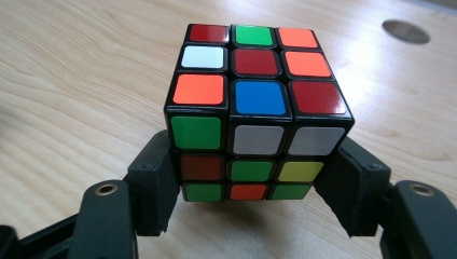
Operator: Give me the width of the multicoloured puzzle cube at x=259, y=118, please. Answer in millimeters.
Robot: 53
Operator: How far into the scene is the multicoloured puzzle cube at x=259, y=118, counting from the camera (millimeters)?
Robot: 65
